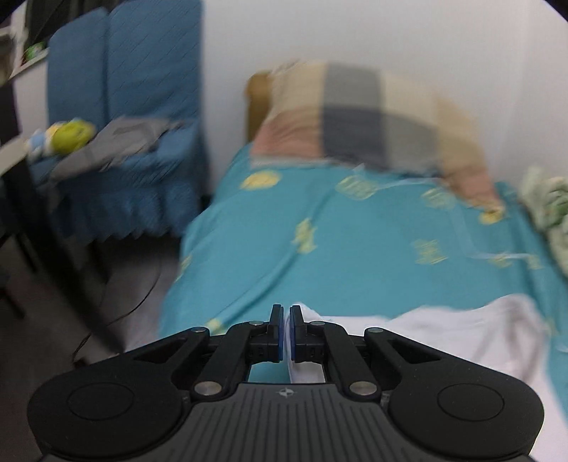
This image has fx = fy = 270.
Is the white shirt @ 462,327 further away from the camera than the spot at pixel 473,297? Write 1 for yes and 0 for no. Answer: 0
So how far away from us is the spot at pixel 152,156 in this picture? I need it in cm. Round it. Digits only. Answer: 52
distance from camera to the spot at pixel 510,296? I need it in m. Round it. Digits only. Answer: 0.26
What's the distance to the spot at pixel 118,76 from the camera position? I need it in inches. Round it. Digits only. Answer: 25
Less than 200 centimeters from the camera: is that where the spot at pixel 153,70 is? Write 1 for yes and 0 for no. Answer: 1
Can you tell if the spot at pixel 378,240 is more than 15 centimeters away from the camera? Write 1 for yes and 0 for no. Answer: 1
